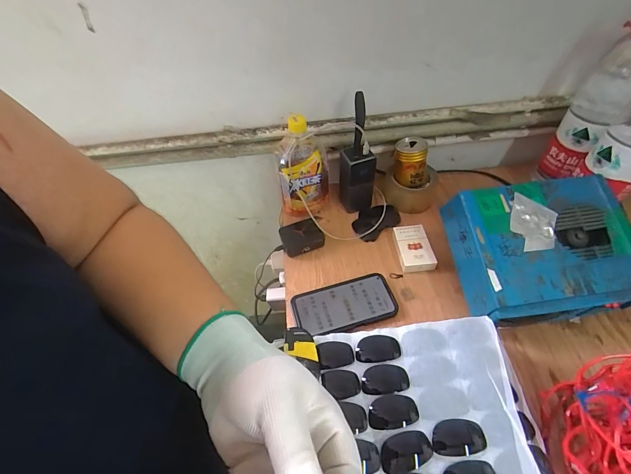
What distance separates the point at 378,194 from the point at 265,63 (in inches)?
13.07

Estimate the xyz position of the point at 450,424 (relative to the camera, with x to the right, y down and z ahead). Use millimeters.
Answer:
(153, 212, 370)

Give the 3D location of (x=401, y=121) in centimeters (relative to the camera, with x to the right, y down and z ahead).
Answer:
(16.6, -22.2, 62.6)

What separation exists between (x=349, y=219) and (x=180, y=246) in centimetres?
39.7

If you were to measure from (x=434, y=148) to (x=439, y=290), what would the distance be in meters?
0.315

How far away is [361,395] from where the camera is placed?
1.220 feet

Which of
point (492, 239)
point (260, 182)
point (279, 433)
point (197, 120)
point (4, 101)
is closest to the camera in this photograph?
point (279, 433)

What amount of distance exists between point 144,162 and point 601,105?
841mm

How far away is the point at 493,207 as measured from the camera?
48.7 cm

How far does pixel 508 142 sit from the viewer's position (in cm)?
71.1

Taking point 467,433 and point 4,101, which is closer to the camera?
point 4,101

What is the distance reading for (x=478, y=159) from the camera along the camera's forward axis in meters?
0.742

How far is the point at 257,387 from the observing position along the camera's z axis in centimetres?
20.1

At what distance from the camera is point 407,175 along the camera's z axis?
0.631 metres

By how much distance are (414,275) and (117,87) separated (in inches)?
23.16

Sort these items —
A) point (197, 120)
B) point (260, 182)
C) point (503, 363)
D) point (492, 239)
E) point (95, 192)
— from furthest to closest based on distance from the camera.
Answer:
point (260, 182) → point (197, 120) → point (492, 239) → point (503, 363) → point (95, 192)

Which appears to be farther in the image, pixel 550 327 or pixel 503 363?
pixel 550 327

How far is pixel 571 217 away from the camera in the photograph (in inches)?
19.34

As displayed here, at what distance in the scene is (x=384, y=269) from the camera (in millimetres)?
577

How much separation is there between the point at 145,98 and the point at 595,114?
2.617 feet

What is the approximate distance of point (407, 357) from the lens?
1.311 feet

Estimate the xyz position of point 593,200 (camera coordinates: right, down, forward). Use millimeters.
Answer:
(425, -56, 498)

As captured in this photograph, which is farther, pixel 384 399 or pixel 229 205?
pixel 229 205
